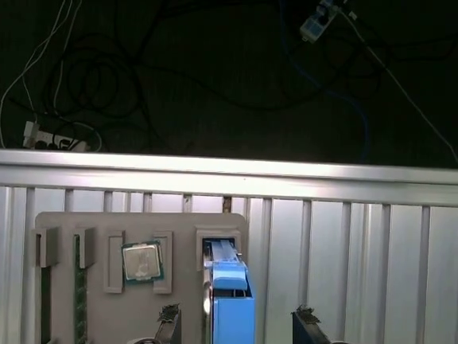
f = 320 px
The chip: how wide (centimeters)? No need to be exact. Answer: 4 cm
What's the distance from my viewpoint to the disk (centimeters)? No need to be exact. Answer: 15 cm
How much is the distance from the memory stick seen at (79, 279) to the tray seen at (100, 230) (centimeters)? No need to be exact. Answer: 5 cm
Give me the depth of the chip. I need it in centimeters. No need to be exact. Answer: 29 cm
